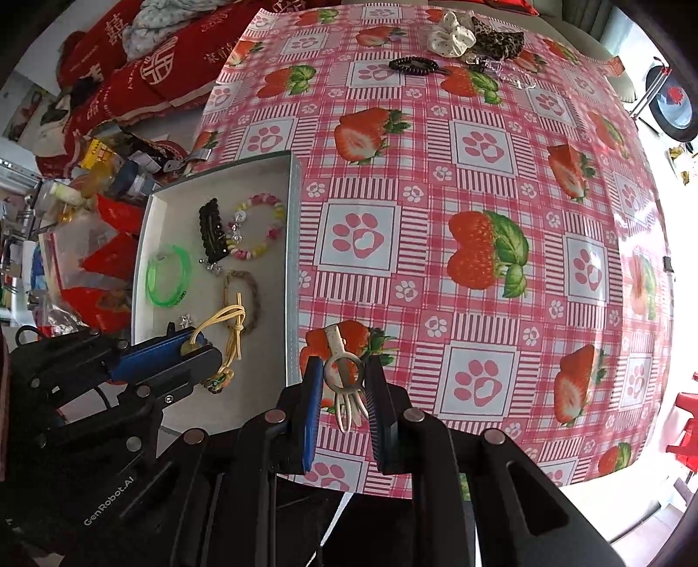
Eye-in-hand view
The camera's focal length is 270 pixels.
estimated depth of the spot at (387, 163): 247 millimetres
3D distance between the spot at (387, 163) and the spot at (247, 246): 166 millimetres
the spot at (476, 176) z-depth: 230 millimetres
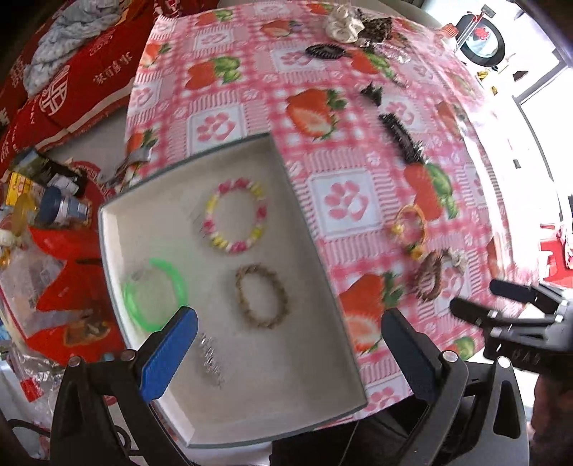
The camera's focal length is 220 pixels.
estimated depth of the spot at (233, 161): 214 millimetres
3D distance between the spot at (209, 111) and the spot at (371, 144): 209 millimetres
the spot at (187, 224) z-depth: 210 millimetres
